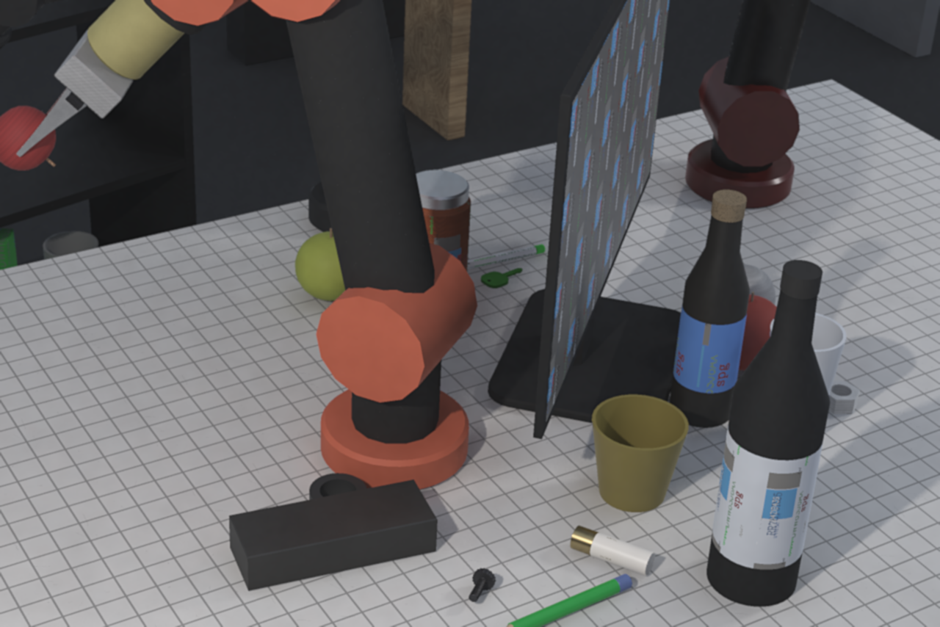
**Question:** How far away does the bottle at [713, 319] sit from the point where this was shot?
**Answer:** 163 cm

**Question:** Checking: how far is the block at [332, 534] from my camera right now?
**Answer:** 148 cm

**Question:** Out of the point at [781, 202] and the monitor at [595, 236], which is closer in?
**Answer:** the monitor at [595, 236]

**Question:** What's farther from the viewpoint: the point at [540, 300] or the point at [421, 420]?
**Answer:** the point at [540, 300]

**Question:** Depth of the point at [346, 451] from the viewer?
**Answer:** 158 cm

